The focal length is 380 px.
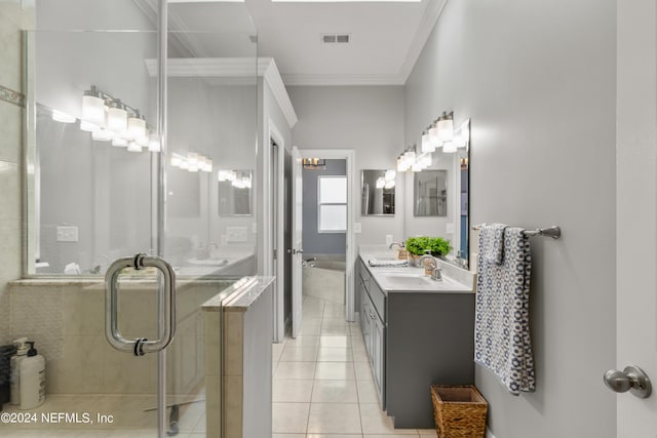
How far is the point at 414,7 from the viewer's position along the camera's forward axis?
3176mm

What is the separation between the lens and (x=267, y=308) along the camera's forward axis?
6.56 feet

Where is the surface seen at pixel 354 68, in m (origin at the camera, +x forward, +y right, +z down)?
(4.44, 0.30, -1.74)

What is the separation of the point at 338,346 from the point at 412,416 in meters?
1.59

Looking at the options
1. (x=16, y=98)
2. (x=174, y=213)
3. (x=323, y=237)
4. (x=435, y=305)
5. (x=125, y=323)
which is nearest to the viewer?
(x=16, y=98)

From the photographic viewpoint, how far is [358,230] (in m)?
4.72

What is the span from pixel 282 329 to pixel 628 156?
3.62m

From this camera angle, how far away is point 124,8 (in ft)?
3.56

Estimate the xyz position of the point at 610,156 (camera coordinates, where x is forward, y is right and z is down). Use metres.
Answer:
(1.19, 0.87, -0.19)

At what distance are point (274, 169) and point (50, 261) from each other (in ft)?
10.9

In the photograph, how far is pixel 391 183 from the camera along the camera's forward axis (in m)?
4.71

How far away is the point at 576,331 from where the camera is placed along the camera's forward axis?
1357mm

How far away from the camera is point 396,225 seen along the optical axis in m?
4.73

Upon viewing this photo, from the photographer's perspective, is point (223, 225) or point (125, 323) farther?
point (223, 225)

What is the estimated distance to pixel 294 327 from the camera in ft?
13.7

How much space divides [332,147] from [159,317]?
389 cm

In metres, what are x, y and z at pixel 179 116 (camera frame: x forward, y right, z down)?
(1.27, -0.49, -0.34)

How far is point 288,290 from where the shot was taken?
471 cm

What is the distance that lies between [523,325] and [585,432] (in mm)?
407

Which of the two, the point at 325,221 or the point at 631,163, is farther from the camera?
the point at 325,221

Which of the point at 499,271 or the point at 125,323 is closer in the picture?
the point at 125,323

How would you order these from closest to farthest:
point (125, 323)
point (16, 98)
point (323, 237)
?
point (16, 98), point (125, 323), point (323, 237)

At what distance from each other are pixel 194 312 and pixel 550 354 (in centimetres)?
138
